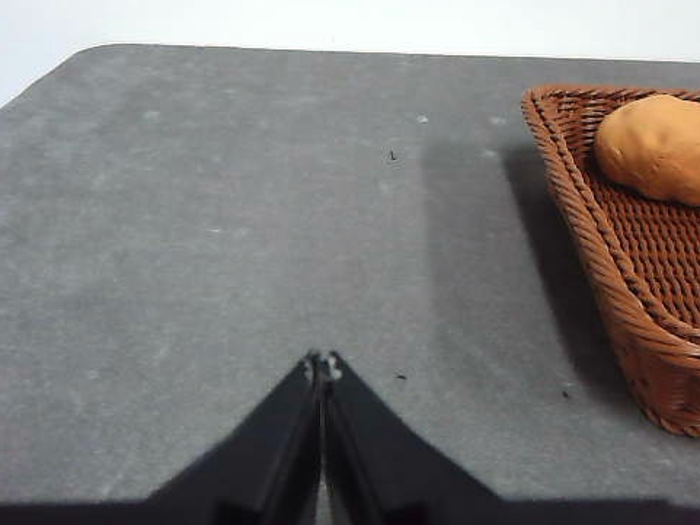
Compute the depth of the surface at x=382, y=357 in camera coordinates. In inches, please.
12.6

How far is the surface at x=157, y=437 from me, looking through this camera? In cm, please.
27.3

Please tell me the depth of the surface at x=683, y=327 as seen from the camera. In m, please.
0.248

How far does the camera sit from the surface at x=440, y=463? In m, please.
0.089

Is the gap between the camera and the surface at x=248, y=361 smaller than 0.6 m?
Yes

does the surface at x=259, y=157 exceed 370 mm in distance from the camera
Yes

